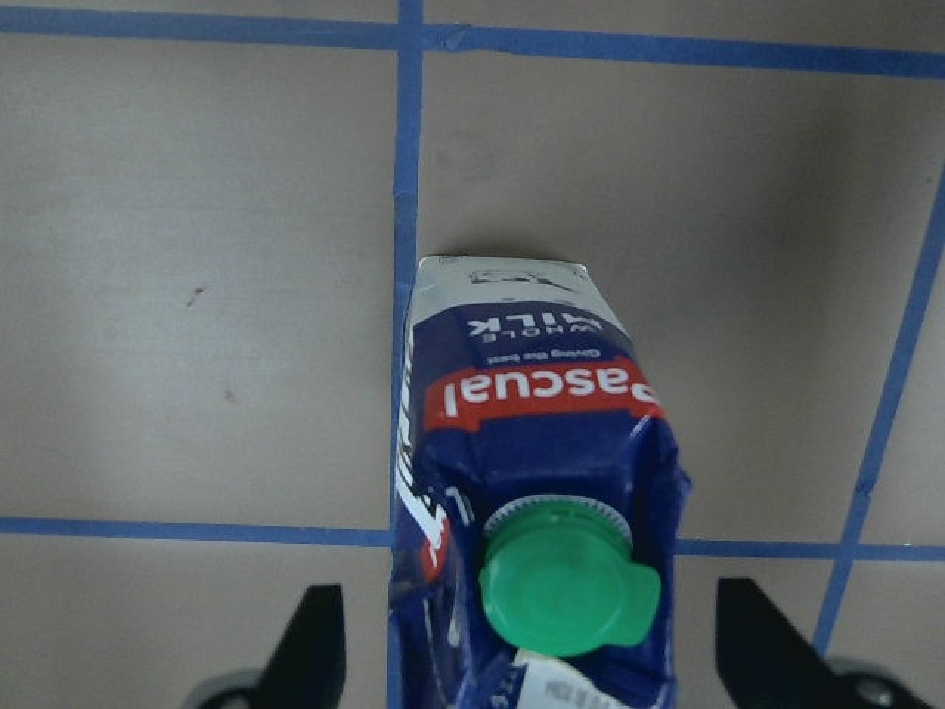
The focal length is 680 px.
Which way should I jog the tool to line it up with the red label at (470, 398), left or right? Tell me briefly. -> Looks like left.
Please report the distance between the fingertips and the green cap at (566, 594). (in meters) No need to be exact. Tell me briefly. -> 0.03 m.
